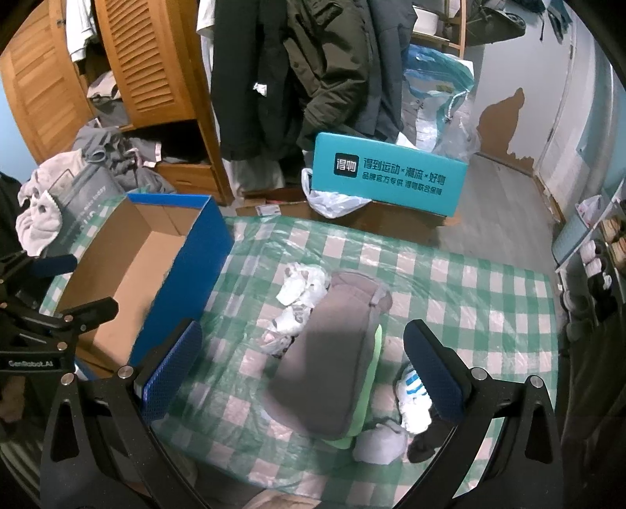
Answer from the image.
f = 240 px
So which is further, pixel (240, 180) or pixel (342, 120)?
pixel (240, 180)
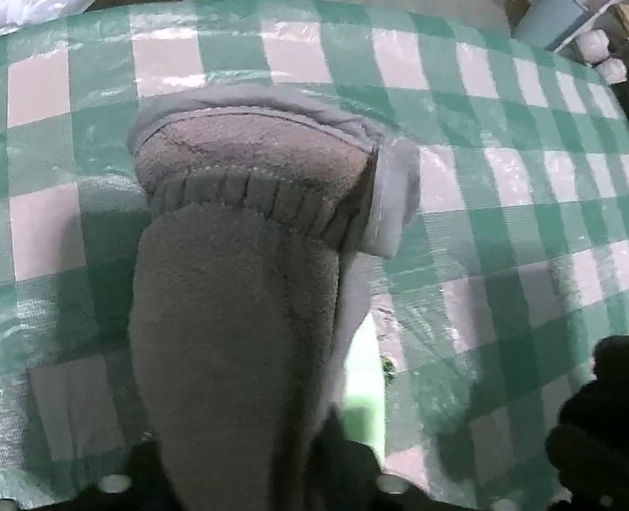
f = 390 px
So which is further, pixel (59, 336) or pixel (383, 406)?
pixel (383, 406)
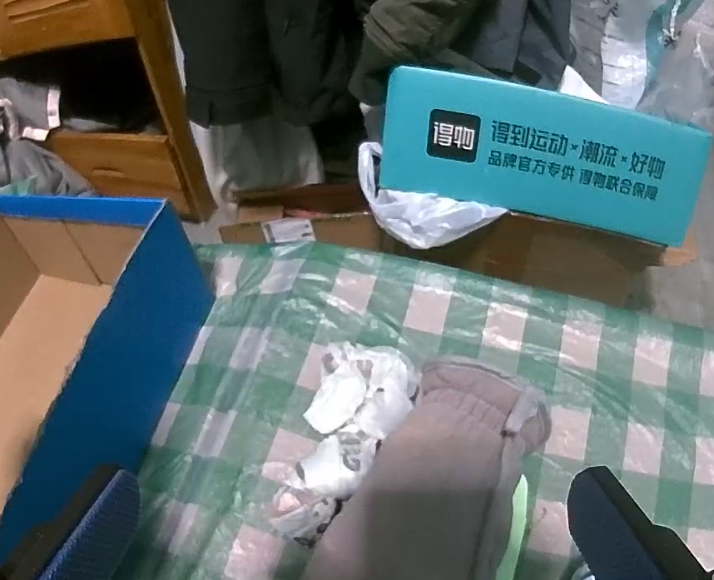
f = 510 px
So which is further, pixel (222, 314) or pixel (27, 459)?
pixel (222, 314)
